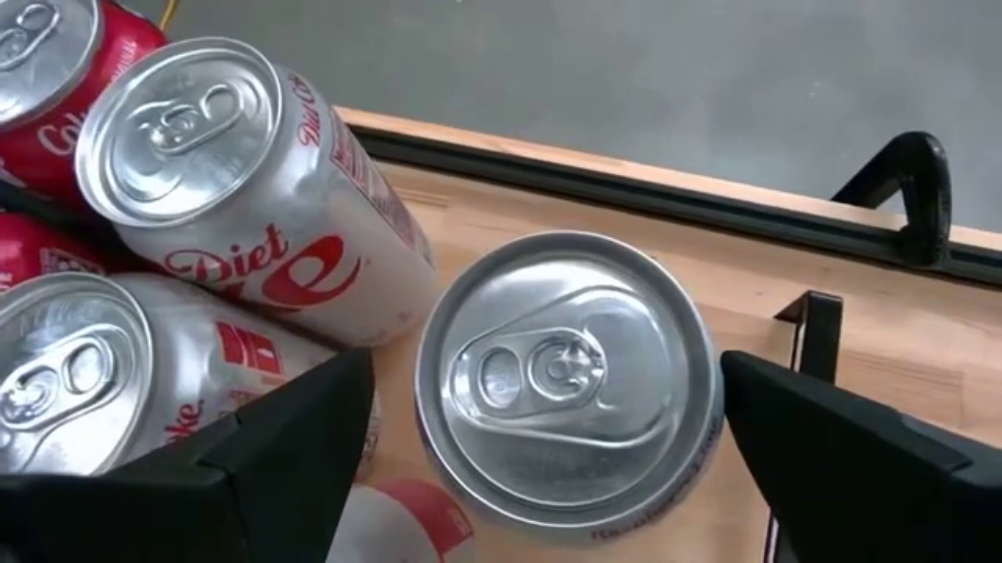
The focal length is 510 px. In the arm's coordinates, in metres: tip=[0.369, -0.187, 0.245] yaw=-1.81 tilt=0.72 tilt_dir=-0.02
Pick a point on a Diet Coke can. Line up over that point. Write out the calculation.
Diet Coke can: pixel (259, 194)
Spot straight below the gripper: (559, 369)
Error right in the image ≈ -0.068 m
Error up in the image ≈ 0.040 m
Image right, in the arm's axes = (cos(yaw), sin(yaw)) = (cos(-1.81), sin(-1.81)) = (-0.237, -0.972)
Image up, in the arm's axes = (-sin(yaw), cos(yaw)) = (0.972, -0.237)
Move = error right × image right + error up × image up = -0.068 × (-0.237, -0.972) + 0.040 × (0.972, -0.237) = (0.055, 0.057) m
Target = tip + move = (0.369, -0.187) + (0.055, 0.057) = (0.424, -0.130) m
Length of the move = √(0.055² + 0.057²) = 0.079 m
Lined up before the move (within 0.02 m)? 0.079 ≥ 0.02, so no
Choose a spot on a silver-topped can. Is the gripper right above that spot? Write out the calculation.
Silver-topped can: pixel (564, 383)
Spot straight below the gripper: (559, 369)
Error right in the image ≈ 0.001 m
Error up in the image ≈ -0.004 m
Image right, in the arm's axes = (cos(yaw), sin(yaw)) = (cos(-1.81), sin(-1.81)) = (-0.237, -0.972)
Image up, in the arm's axes = (-sin(yaw), cos(yaw)) = (0.972, -0.237)
Move = error right × image right + error up × image up = 0.001 × (-0.237, -0.972) + (-0.004) × (0.972, -0.237) = (-0.004, 0.000) m
Target = tip + move = (0.369, -0.187) + (-0.004, 0.000) = (0.365, -0.187) m
Length of the move = √((-0.004)² + 0.000²) = 0.004 m
Lined up (within 0.02 m)? 0.004 < 0.02, so yes
